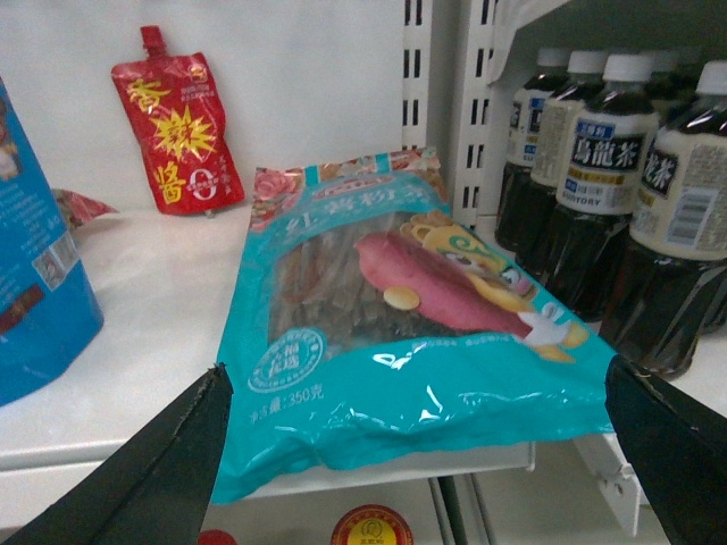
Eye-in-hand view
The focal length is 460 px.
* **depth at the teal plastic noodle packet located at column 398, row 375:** 22cm
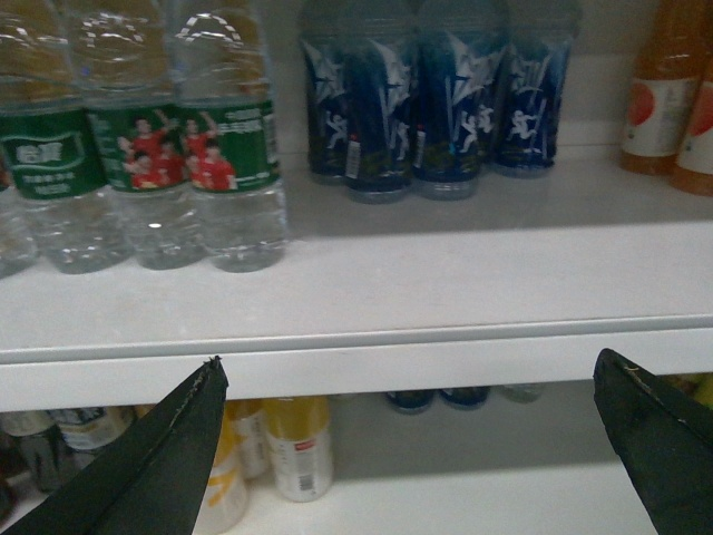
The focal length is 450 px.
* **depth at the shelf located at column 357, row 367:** 27cm
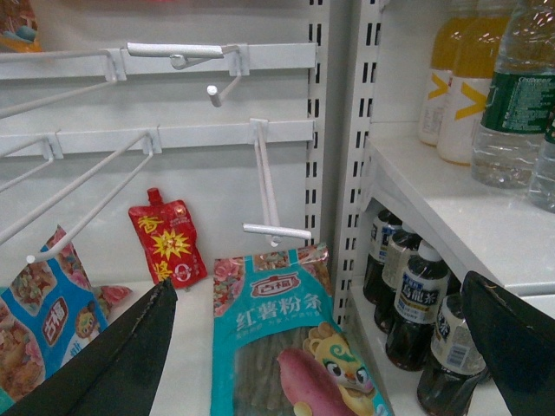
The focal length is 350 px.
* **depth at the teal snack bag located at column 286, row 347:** 44cm
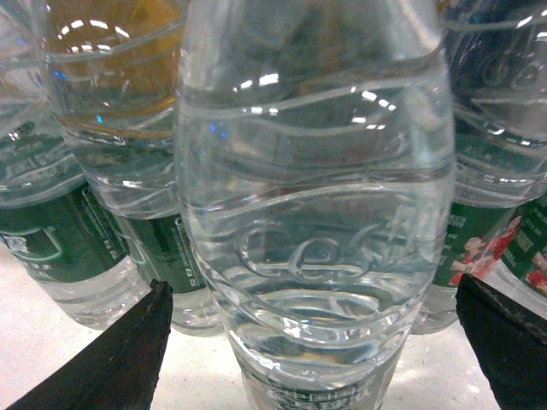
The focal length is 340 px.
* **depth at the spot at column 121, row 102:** 11cm
